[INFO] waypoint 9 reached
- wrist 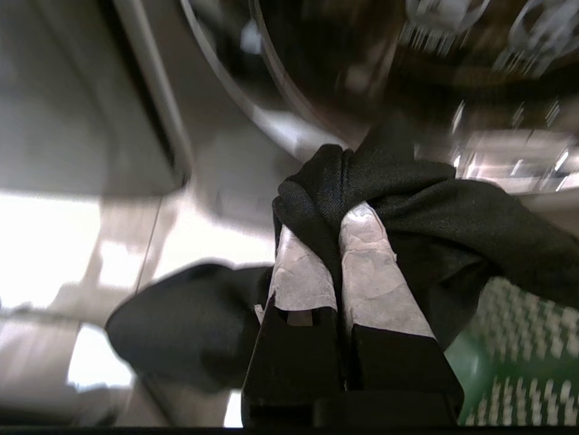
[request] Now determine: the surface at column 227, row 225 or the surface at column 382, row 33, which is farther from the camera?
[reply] the surface at column 227, row 225
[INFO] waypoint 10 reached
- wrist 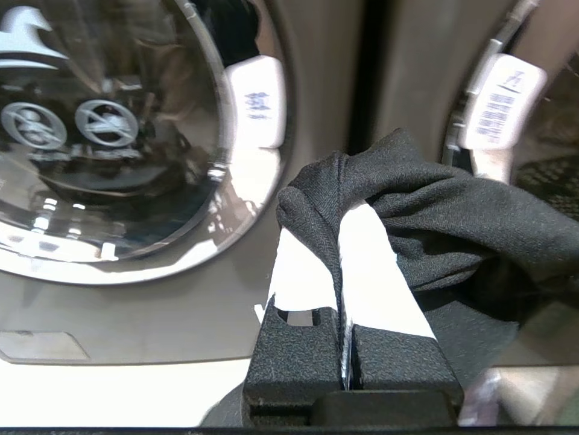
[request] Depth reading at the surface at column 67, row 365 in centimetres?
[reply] 78.8 cm
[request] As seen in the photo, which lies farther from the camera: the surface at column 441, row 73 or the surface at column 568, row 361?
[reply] the surface at column 568, row 361
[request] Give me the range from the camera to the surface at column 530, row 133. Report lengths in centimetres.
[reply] 39.6 cm
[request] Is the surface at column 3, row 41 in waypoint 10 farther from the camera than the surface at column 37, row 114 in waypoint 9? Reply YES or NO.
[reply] NO
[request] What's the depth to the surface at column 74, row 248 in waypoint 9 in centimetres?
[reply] 74.4 cm
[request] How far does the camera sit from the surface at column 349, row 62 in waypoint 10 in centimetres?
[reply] 39.9 cm
